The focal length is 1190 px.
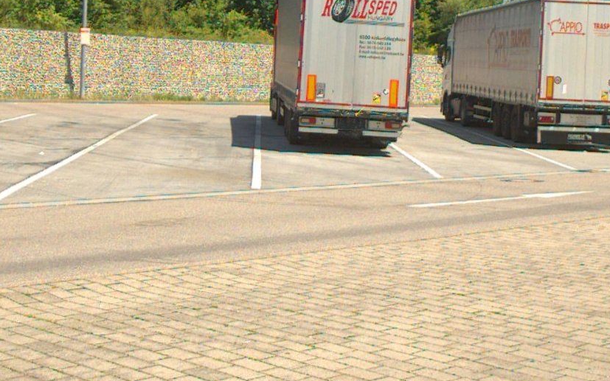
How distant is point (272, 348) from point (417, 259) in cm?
357

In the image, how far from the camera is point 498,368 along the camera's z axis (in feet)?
20.9

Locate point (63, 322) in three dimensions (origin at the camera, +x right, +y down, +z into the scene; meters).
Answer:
(-1.44, 0.75, 7.15)

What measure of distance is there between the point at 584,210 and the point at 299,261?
721 centimetres

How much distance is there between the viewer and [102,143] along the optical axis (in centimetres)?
2631

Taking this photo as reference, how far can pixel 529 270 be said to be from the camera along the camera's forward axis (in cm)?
968

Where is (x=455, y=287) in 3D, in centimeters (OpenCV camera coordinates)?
(110, 67, 880)

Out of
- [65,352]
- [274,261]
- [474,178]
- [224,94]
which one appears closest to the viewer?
[65,352]

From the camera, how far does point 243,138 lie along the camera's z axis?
30.5 metres

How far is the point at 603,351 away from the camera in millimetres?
6849

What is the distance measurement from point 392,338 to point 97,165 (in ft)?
49.1

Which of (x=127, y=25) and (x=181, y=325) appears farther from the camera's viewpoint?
(x=127, y=25)

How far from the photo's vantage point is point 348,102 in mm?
26783

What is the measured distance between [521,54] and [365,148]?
24.5 ft

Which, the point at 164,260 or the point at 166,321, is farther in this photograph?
the point at 164,260

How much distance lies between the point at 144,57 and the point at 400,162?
2705cm

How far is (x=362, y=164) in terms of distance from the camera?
80.1ft

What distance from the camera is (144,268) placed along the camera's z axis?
32.5 feet

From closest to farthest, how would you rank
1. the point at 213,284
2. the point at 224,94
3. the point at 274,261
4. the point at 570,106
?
1. the point at 213,284
2. the point at 274,261
3. the point at 570,106
4. the point at 224,94

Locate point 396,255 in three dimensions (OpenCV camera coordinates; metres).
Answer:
(0.79, 0.53, 10.30)

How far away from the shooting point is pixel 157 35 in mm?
52767

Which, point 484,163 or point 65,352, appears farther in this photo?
point 484,163

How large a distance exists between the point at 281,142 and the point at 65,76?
20.5m
